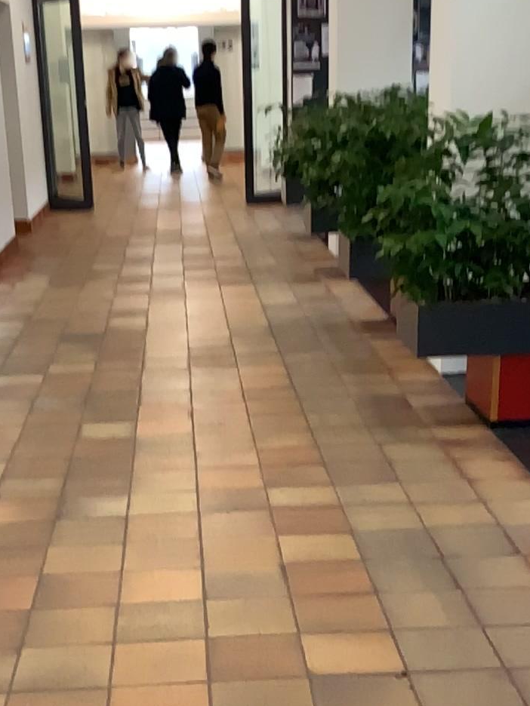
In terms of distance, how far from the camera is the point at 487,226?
5.08 m

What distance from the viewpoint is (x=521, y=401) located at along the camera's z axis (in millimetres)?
4990

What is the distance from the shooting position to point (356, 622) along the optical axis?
10.8 feet

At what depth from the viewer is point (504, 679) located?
296 cm

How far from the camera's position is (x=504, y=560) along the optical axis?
3.72 meters

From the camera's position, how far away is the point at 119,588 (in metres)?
3.54

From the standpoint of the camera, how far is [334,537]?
12.9 ft
